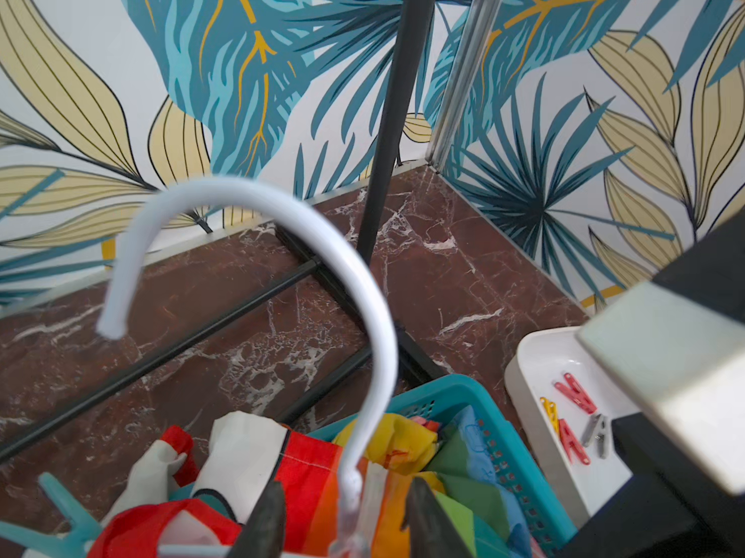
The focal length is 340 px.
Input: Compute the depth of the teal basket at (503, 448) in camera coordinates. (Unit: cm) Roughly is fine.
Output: 34 cm.
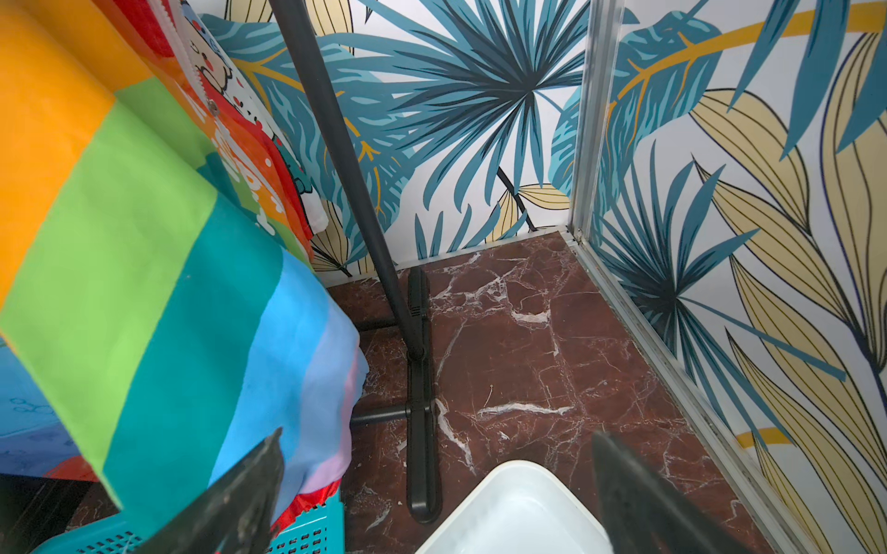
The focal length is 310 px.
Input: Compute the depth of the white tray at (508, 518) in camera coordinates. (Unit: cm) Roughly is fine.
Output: 36 cm.
